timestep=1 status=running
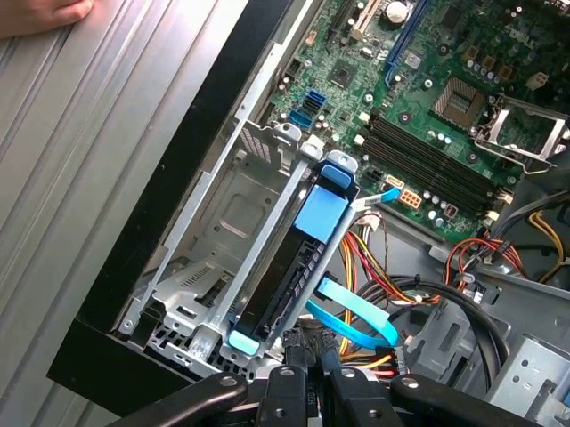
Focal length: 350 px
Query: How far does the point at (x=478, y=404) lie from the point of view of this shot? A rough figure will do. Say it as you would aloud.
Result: Ten centimetres.
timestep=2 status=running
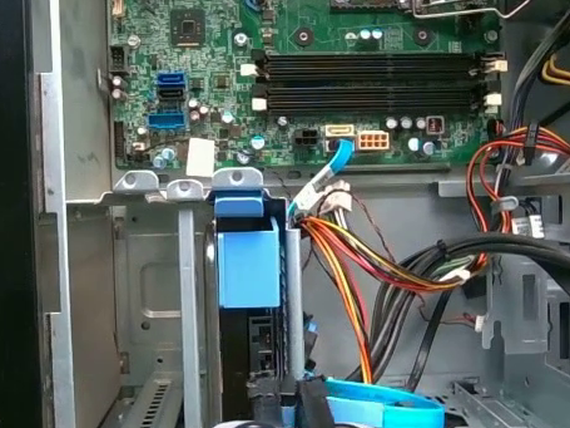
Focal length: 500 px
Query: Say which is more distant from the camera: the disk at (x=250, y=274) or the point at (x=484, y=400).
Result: The point at (x=484, y=400).
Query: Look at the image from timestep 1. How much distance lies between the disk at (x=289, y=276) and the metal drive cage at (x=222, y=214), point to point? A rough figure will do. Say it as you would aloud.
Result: Seventeen centimetres.
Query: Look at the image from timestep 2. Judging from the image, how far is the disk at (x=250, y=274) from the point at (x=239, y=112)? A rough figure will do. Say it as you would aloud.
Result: Sixteen centimetres.
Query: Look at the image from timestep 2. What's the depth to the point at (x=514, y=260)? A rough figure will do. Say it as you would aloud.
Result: Twenty-eight centimetres.
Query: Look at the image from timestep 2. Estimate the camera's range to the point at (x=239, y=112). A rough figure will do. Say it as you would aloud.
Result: Thirty-one centimetres.
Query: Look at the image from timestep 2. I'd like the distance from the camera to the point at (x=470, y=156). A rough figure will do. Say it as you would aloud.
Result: Thirty-two centimetres.
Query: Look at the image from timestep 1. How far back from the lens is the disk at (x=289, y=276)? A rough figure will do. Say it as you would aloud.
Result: Twenty centimetres.
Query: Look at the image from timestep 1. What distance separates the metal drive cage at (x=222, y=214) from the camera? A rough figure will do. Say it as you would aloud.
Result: Thirty-five centimetres.
